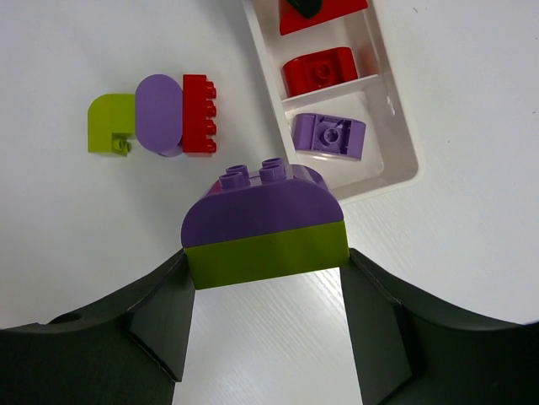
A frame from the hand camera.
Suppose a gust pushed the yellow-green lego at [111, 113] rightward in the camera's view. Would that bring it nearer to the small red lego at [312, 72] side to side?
Yes
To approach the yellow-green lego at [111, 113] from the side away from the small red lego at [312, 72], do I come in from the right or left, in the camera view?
Left
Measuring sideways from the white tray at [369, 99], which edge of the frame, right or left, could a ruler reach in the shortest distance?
Right
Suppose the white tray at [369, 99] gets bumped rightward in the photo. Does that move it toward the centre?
No
